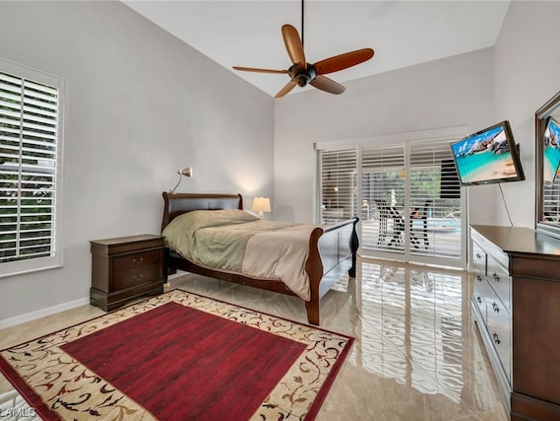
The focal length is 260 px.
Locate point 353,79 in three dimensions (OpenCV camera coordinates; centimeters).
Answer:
(145, -256, 497)

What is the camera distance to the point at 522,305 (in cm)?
120

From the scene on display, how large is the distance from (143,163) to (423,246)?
461 cm

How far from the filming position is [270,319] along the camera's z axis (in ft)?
8.01

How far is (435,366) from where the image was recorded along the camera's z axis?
1.75m

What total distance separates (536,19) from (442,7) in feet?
3.74

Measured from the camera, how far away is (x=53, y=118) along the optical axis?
8.41 feet

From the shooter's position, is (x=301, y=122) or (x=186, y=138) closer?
(x=186, y=138)

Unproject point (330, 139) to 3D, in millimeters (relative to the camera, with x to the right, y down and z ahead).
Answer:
(1055, -1478, 5306)

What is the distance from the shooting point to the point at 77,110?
2745 mm

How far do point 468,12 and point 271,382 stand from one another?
4.60 meters

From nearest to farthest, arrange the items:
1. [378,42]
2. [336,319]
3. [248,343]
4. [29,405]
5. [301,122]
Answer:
[29,405]
[248,343]
[336,319]
[378,42]
[301,122]

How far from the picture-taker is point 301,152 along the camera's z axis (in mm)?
5647

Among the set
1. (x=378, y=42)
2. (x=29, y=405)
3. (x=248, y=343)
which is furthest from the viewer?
(x=378, y=42)

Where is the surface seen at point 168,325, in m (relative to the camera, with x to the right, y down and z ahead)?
(-0.99, 1.03, 2.32)

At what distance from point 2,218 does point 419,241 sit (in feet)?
17.6

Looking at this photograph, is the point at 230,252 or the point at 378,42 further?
the point at 378,42

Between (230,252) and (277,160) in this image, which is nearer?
(230,252)

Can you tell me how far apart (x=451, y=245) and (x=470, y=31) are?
10.4ft

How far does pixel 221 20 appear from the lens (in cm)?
337

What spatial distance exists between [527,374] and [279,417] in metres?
1.23

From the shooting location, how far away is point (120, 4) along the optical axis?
3095mm

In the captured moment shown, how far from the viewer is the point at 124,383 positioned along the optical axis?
160cm
